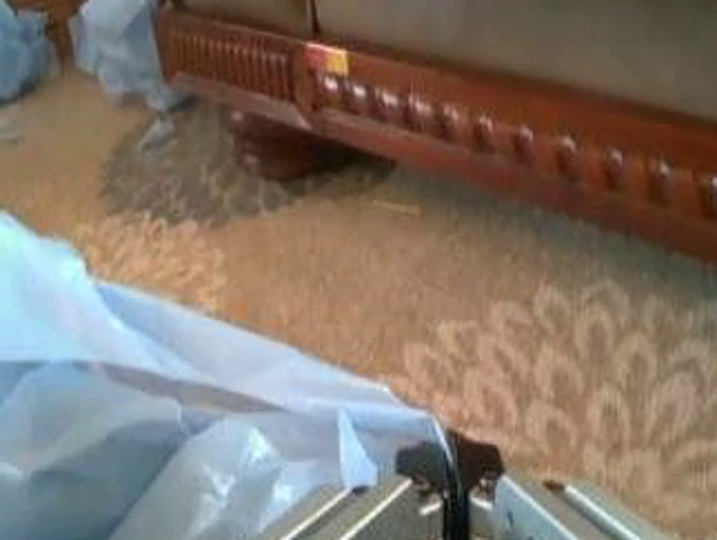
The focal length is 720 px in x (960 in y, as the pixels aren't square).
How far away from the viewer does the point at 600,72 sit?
21.96 inches

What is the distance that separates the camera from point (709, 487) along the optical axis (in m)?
0.51

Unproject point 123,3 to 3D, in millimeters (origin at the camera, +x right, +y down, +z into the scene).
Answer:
(-335, -287, 1040)

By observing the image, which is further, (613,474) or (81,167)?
(81,167)

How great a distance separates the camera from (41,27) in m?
1.26

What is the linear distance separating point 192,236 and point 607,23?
507mm

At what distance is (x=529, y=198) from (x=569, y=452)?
6.84 inches

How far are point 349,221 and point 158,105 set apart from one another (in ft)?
1.41

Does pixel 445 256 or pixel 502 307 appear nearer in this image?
pixel 502 307

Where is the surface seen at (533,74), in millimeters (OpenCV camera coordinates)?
(149, -124, 599)

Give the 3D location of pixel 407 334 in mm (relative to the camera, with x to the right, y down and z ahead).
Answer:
(46, 44, 671)

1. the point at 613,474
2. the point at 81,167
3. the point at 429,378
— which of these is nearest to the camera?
the point at 613,474

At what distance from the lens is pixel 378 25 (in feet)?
2.26

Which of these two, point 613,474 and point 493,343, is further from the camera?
point 493,343

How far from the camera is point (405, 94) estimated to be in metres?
0.69

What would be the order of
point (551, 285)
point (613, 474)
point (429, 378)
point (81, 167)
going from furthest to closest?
point (81, 167)
point (551, 285)
point (429, 378)
point (613, 474)

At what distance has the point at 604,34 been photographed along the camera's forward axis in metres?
0.54

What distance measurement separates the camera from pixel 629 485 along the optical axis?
20.46 inches

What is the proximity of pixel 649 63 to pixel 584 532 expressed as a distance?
0.46m

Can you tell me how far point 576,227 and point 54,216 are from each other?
2.092ft

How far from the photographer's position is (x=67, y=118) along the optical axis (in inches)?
44.48

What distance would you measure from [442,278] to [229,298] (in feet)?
0.72

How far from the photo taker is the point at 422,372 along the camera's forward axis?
2.080ft
